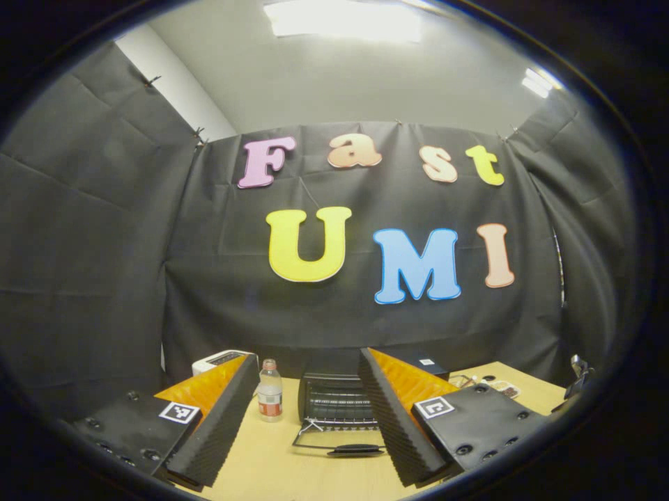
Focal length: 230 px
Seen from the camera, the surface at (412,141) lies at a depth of 1118 mm.
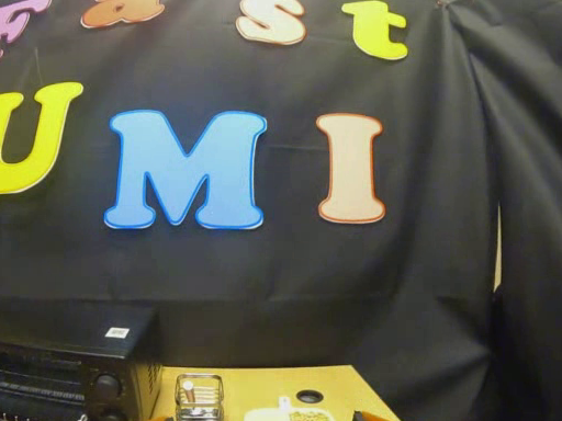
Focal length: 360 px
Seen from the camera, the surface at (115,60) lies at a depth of 722 mm.
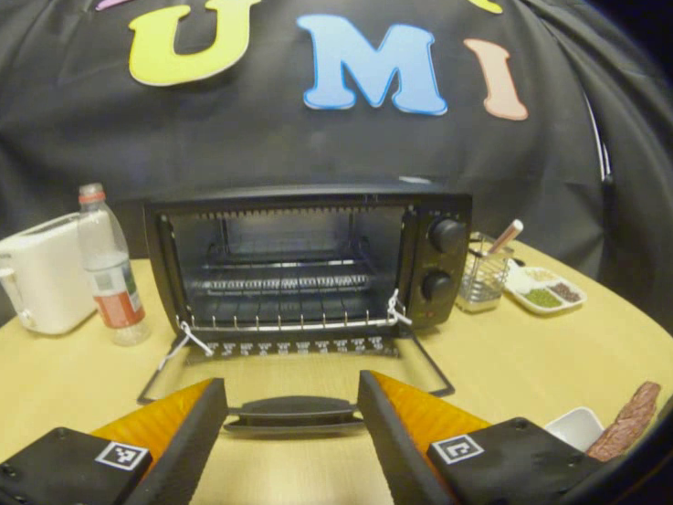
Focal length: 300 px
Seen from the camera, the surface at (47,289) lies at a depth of 262 mm.
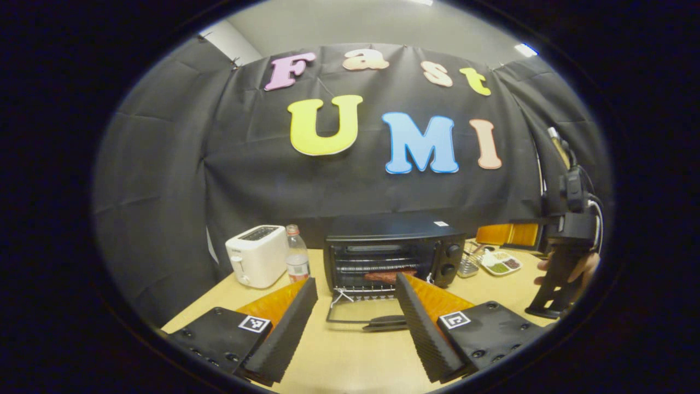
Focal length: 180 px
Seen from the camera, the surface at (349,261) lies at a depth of 554 mm.
